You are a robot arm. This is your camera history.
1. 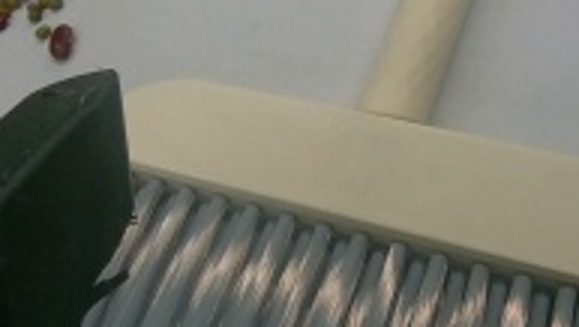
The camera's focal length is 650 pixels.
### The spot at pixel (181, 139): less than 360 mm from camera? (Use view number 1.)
Yes.

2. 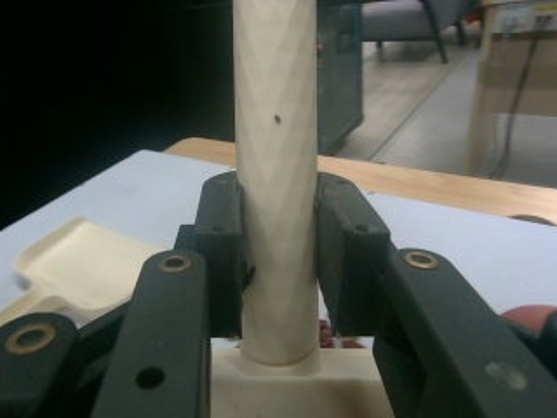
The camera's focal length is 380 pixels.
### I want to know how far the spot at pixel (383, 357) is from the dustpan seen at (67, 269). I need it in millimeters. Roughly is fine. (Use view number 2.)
The distance is about 388 mm.

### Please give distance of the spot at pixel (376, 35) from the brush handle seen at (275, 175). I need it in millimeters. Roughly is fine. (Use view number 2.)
My estimate is 3444 mm.

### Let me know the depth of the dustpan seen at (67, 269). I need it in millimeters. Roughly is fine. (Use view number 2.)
Maybe 380 mm.

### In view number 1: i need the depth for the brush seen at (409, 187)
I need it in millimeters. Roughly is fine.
Its depth is about 160 mm.

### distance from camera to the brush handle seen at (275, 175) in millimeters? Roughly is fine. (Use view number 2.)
It's about 91 mm away.

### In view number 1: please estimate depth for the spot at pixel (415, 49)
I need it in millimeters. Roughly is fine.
Looks like 187 mm.

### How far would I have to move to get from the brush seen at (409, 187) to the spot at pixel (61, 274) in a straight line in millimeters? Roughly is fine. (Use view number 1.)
I'd say 98 mm.

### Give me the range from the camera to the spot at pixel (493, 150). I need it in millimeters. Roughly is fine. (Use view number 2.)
Depth: 1544 mm.

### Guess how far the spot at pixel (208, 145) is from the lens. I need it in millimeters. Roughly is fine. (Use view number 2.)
Around 653 mm.

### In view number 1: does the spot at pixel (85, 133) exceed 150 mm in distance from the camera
No.

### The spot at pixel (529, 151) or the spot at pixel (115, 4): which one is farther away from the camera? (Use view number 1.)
The spot at pixel (115, 4).

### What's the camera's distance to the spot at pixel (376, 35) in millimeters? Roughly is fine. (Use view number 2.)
Roughly 3135 mm.

